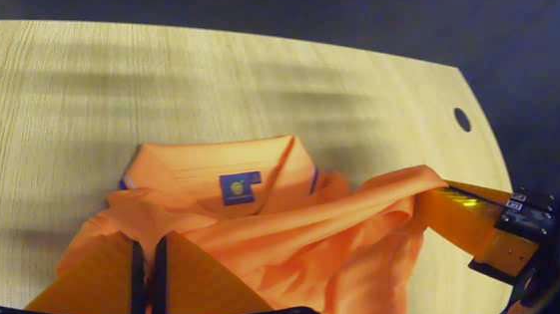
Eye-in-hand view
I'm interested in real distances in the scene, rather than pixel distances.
line length point (346, 4) to point (217, 297) = 35 cm
line length point (367, 268) to point (127, 135) = 25 cm
line length point (276, 187) to point (242, 13) = 21 cm
